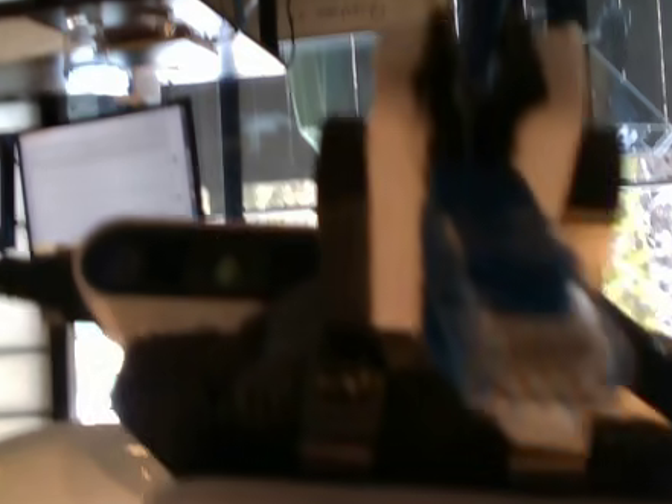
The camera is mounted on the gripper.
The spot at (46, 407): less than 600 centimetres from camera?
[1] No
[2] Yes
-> 2
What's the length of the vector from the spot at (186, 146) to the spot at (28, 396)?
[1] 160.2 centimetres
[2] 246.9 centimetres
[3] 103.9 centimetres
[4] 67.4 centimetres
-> 3
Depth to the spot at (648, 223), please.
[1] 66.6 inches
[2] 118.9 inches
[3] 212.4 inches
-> 2
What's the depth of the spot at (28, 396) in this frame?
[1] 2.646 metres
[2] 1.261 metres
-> 1
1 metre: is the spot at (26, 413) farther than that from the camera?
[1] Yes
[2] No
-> 1
